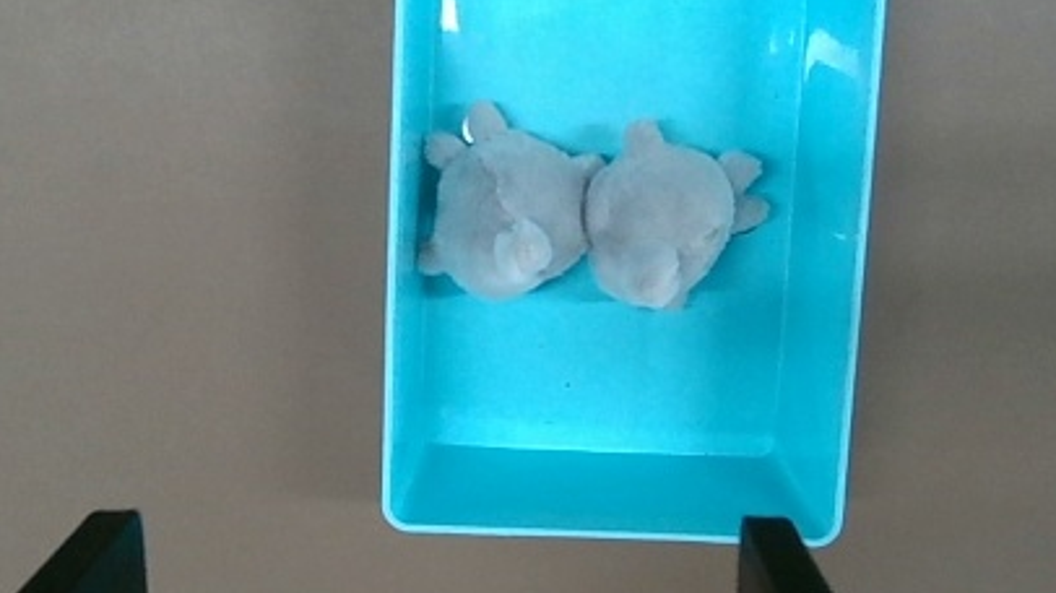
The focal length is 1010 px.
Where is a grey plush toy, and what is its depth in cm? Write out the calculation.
Pixel: (667, 206)
Endpoints: (611, 295), (708, 157)
Apparent span = sqrt((708 - 611)^2 + (295 - 157)^2) = 169 px
Real span ≈ 9.3 cm
Depth = focal length * real span / apparent span = 1010 * 9.3 / 169 = 55.6 cm
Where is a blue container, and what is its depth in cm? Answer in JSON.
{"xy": [563, 409], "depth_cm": 62.5}
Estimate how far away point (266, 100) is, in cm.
60.1
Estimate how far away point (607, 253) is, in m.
0.55
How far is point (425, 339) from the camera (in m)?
0.61
